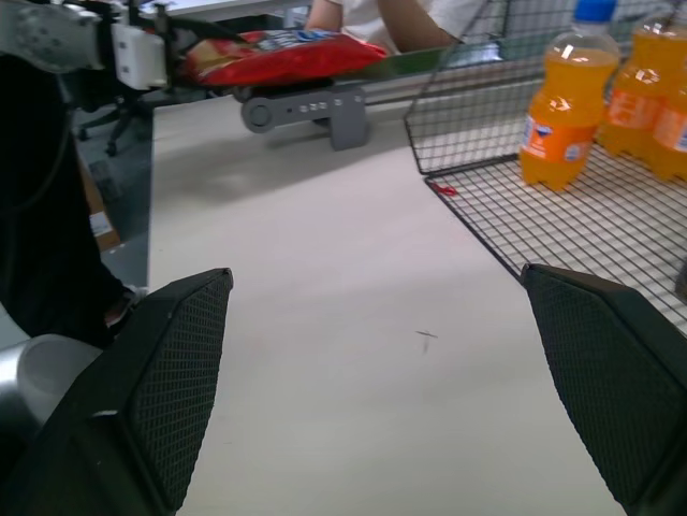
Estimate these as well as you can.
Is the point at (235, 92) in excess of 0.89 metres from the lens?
no
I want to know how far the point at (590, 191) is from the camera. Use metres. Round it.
Depth: 0.41 metres.
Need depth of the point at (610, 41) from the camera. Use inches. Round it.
Its depth is about 13 inches.
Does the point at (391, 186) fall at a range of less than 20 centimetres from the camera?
no
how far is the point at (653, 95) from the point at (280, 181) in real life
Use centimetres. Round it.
Best guess: 38 centimetres.
